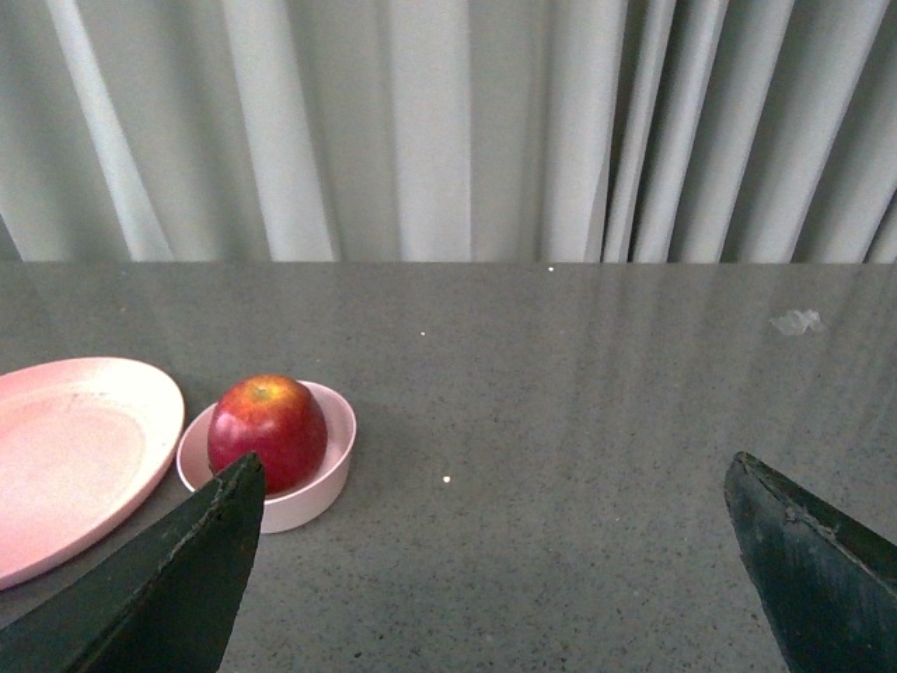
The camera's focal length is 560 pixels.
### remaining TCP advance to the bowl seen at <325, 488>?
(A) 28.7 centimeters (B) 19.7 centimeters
B

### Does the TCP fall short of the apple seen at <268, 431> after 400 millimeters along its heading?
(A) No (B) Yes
A

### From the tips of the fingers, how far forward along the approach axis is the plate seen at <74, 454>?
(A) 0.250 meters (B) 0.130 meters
A

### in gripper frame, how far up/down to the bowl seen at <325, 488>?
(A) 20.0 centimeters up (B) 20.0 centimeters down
B

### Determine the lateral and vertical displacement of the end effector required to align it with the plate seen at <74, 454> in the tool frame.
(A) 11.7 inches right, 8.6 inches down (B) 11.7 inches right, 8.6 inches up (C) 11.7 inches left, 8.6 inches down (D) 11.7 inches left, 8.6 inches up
C

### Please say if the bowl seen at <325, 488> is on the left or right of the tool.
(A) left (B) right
A

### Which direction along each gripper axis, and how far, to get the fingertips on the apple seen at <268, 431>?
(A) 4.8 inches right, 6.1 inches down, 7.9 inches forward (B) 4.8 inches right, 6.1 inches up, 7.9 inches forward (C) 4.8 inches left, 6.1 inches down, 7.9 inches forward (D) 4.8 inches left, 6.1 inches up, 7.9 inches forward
C

